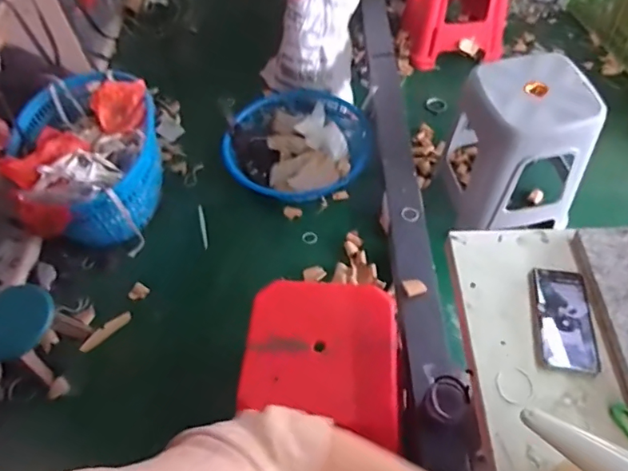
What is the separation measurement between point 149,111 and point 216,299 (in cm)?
70.3

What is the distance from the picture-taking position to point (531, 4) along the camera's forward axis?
2.388m

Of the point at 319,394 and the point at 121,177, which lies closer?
the point at 319,394

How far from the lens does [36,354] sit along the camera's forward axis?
1363 mm

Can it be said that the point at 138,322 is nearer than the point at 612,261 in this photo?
No

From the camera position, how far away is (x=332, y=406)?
948 mm

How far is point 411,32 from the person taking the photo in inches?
86.12

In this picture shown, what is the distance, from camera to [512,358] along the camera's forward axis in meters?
0.690

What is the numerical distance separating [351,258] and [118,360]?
2.594 feet

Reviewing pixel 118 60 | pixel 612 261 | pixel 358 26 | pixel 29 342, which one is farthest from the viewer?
pixel 118 60

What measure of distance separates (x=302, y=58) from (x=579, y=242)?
1.399 m

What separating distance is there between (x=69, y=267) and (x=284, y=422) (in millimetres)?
1580

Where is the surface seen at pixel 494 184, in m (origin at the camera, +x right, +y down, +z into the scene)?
(0.526, -0.150, 1.459)

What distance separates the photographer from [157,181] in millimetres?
1774

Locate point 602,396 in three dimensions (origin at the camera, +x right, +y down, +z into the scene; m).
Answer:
(0.379, 0.211, 0.657)

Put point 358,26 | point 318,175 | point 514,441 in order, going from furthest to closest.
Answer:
point 358,26
point 318,175
point 514,441

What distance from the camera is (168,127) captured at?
2.120 m

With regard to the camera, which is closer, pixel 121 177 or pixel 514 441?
pixel 514 441

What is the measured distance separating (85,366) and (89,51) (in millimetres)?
1364

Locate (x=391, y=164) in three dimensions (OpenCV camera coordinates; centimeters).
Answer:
(23.2, -21.1, 149.5)

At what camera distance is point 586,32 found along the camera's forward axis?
2.246m

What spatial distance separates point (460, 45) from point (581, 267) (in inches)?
62.78

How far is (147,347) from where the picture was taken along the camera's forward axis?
1.569m
